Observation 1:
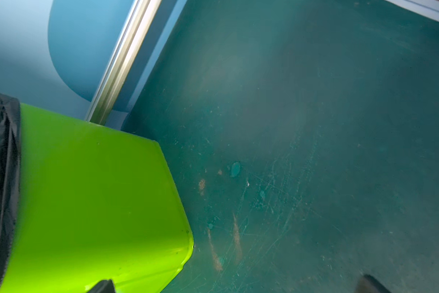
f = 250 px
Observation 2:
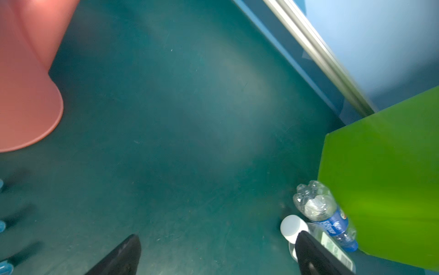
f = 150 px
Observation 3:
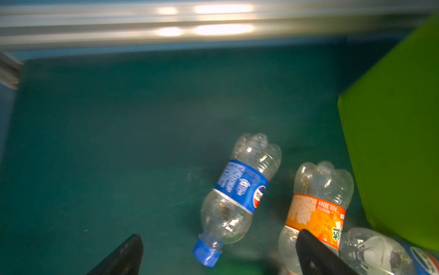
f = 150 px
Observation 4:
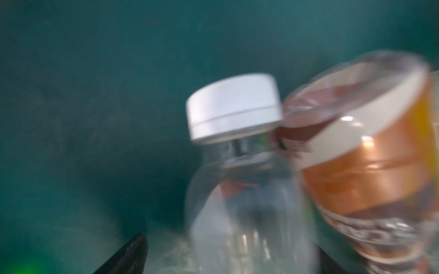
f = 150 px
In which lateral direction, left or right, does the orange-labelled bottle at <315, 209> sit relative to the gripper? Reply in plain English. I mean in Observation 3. Pretty sure it's right.
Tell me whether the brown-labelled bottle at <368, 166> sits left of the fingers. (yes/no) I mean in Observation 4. no
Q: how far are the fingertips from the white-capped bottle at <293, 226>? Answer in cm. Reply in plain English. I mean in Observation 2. I estimate 21.0 cm.
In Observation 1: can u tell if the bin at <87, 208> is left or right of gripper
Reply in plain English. I'm going with left.
